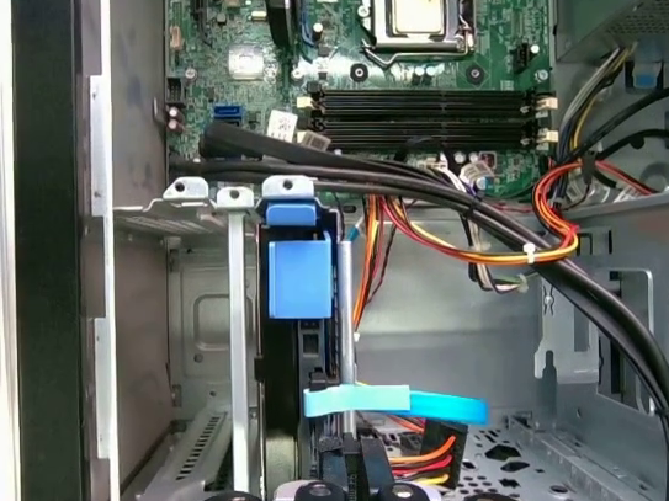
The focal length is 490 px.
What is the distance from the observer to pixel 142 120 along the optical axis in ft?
0.84

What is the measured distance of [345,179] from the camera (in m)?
0.24

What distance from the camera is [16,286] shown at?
14.1 centimetres

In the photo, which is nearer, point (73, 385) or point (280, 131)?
point (73, 385)

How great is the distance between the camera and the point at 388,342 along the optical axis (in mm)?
323

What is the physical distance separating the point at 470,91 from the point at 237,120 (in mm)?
148

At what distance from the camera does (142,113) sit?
25.6 centimetres

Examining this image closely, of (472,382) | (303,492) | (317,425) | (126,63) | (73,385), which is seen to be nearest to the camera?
(303,492)

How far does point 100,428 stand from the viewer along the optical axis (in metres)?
0.15

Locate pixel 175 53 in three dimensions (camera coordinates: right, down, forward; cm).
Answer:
(-9.9, -12.2, 30.3)

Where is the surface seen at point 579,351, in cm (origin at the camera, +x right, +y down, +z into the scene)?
(13.7, 5.7, 27.3)

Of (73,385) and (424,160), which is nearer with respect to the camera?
(73,385)

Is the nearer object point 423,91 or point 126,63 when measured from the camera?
point 126,63

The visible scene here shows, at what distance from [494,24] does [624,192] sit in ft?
0.44

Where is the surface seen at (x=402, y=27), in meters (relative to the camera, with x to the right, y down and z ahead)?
(0.042, -0.140, 0.310)

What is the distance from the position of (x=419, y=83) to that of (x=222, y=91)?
12.4 centimetres

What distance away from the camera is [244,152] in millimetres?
242

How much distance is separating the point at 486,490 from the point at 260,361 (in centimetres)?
14.2

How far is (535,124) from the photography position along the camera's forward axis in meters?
0.30

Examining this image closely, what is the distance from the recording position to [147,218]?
197 mm

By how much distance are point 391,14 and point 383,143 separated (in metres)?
0.08

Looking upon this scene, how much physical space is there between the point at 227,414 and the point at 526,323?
8.13 inches

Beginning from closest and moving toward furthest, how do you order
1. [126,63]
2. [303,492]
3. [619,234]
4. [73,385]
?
[303,492] < [73,385] < [126,63] < [619,234]
